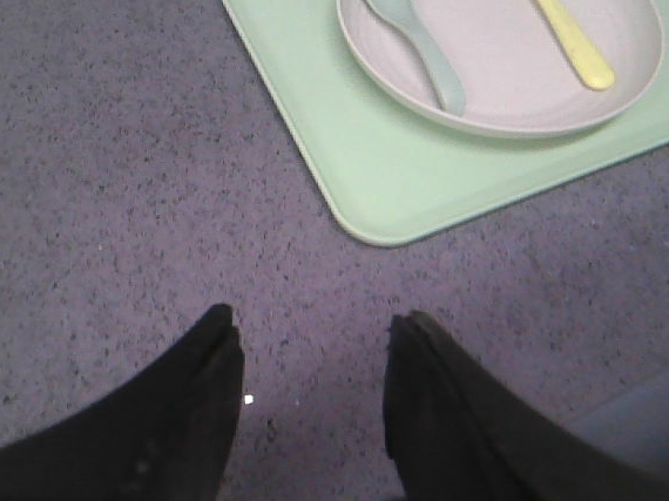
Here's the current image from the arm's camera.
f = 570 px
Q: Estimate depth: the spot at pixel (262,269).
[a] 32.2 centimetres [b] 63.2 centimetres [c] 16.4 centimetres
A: [a]
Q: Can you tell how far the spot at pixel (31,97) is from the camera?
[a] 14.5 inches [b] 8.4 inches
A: [a]
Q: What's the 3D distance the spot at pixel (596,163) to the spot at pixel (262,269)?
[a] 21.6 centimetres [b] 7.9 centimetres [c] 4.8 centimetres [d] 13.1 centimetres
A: [a]
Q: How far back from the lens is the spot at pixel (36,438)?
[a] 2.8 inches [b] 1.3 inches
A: [a]
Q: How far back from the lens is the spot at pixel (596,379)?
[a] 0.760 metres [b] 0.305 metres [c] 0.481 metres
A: [b]
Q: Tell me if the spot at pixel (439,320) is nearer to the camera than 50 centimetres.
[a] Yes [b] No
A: [a]
